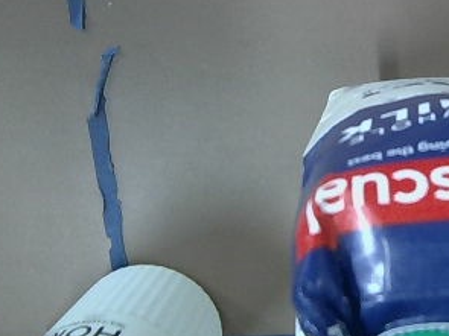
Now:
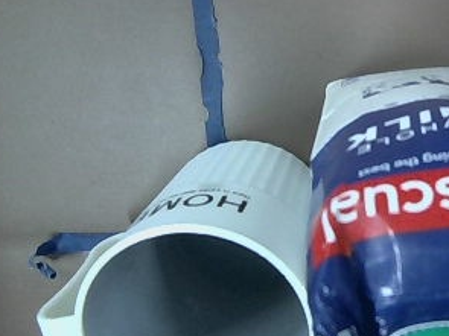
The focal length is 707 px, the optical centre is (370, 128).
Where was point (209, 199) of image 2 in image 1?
[87, 331]
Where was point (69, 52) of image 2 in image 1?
out of view
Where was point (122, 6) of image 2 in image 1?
[33, 157]
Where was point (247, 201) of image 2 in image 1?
[121, 331]
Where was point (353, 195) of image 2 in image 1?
moved
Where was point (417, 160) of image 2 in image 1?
moved
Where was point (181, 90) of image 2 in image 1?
[87, 224]
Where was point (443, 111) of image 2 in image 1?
moved
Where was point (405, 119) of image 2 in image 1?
moved
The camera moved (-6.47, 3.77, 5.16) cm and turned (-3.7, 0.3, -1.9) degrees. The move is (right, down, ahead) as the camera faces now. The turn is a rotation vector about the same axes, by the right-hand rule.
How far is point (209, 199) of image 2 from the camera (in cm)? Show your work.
Same point in image 1: (87, 331)
Lens distortion: small
Without the rotation = (87, 331) rotated by (3.7, -0.3, 1.9) degrees = (81, 273)
Disparity in x = 81 - 209 = -128 px
Pixels from centre = 81 - 370 = -289 px
Depth = (focal length × move right - pixels from centre × move ahead) / disparity = (707 × (-6.47) - (-289) × 5.16) / (-128) = (-4574.29 - (-1491.24)) / (-128) = -3083.05 / (-128) = 24.1 cm
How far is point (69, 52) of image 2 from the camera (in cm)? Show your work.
Same point in image 1: out of view, so can't triangulate
Estimated depth ≈ 30.5 cm
